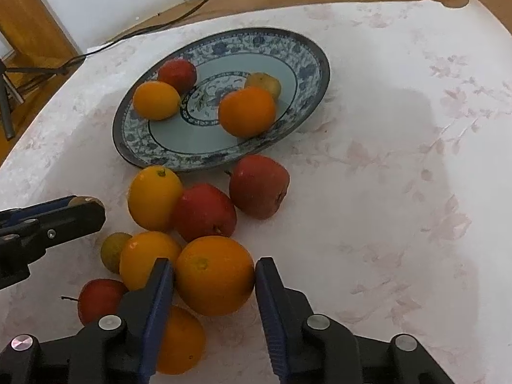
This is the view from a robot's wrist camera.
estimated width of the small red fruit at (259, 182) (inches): 1
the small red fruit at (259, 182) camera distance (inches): 6
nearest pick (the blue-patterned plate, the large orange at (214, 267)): large orange
